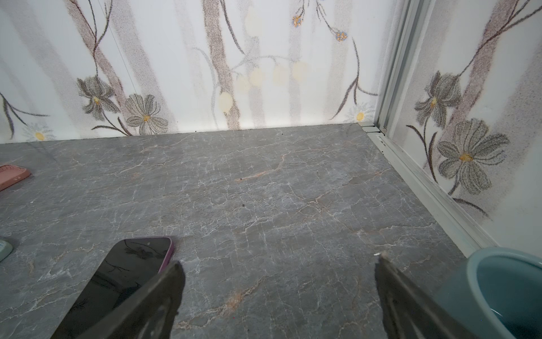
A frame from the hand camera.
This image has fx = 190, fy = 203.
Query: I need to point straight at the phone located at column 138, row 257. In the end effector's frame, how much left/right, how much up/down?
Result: Left: 15.3 cm and down: 9.5 cm.
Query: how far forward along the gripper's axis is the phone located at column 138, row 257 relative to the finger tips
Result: ~8.5 cm.
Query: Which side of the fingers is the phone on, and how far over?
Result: Left: 15.3 cm.
